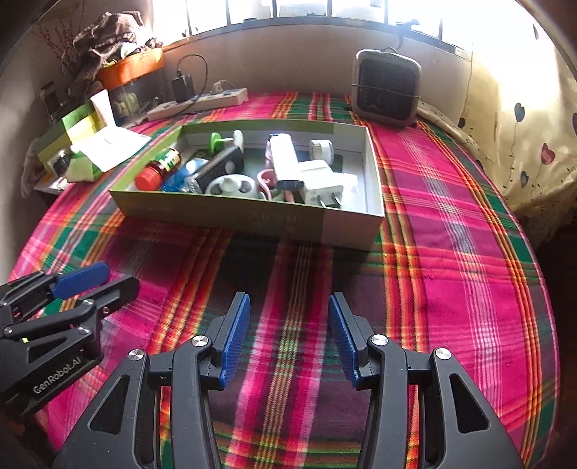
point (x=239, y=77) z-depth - 0.489 m
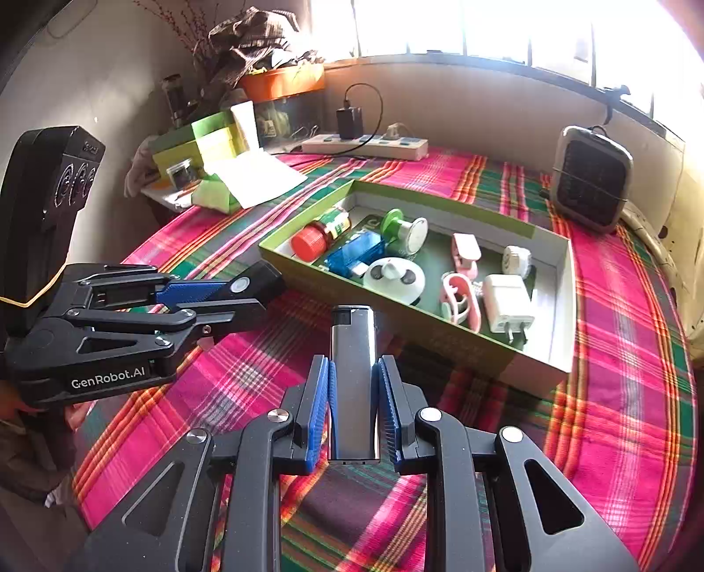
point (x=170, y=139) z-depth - 0.502 m
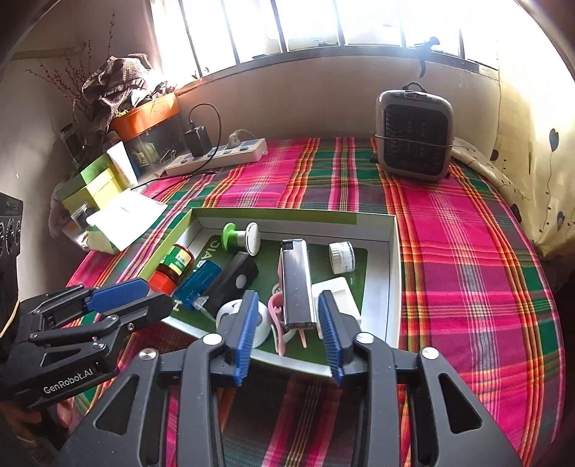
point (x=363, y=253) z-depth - 0.207 m
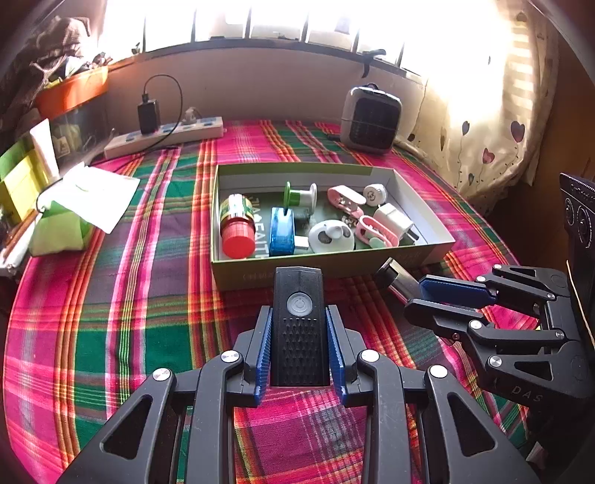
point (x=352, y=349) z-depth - 0.083 m
